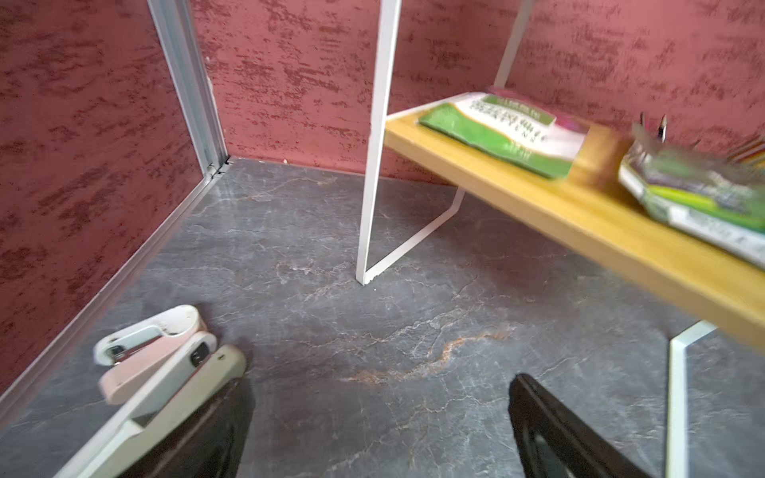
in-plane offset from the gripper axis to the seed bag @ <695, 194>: 19.2 cm to the right; 3.6 cm up
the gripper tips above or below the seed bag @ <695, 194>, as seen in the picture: below
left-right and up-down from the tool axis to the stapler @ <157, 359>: 15.7 cm to the left; 7.0 cm down
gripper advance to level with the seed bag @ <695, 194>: 9.4 cm
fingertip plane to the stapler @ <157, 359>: 7.0 cm
